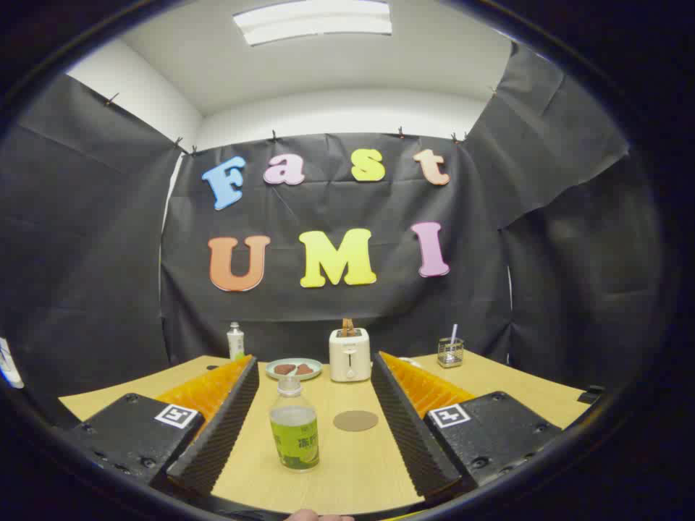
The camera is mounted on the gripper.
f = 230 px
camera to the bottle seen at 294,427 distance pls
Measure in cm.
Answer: The depth is 20.5 centimeters.
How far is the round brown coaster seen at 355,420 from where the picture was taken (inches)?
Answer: Estimated at 15.3 inches.
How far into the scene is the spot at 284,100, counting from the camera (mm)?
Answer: Looks like 1512 millimeters.
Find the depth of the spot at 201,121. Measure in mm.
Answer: 1498 millimeters.
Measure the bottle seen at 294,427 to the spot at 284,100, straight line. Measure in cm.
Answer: I'd say 230.4 centimeters.
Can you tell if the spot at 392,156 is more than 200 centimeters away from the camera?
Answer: nope
